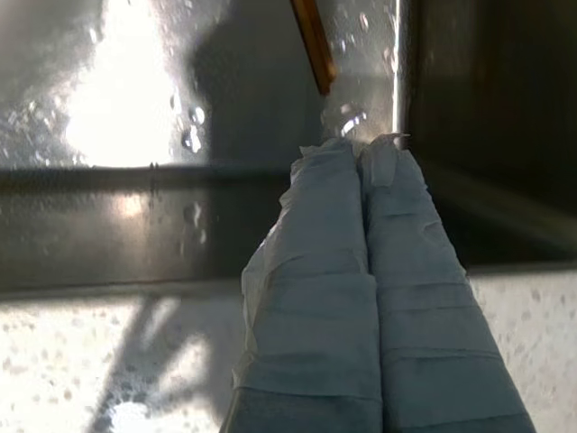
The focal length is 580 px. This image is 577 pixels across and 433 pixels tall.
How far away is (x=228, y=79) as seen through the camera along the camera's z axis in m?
0.402

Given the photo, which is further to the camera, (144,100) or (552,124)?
(144,100)

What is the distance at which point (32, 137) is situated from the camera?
388 millimetres

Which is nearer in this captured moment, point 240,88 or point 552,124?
point 552,124

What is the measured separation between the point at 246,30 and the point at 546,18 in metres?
0.203

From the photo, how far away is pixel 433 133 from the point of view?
396mm

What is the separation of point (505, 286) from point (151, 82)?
27.4cm

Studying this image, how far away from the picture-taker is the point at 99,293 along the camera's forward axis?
0.203 meters

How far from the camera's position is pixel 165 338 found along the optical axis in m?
0.203

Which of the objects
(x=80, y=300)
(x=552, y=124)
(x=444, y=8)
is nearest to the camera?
(x=80, y=300)

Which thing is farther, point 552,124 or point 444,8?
point 444,8

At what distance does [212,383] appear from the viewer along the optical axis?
0.208 meters

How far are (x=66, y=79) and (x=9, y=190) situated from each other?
0.084 m

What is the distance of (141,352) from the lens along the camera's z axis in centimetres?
20.2

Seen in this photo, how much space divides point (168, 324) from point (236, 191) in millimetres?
217

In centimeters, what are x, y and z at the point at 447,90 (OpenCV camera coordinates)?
(10.3, -8.1, 37.1)

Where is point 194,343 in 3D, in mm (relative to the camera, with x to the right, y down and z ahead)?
(-33, 44, 204)

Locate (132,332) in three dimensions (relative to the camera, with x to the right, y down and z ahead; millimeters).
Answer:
(-53, 39, 200)

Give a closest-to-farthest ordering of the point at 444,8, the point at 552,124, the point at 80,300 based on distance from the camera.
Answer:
the point at 80,300
the point at 552,124
the point at 444,8

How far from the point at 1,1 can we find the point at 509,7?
31.0cm

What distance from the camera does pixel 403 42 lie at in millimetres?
412

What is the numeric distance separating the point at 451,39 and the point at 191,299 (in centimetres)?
25.3

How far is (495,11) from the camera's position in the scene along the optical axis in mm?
309
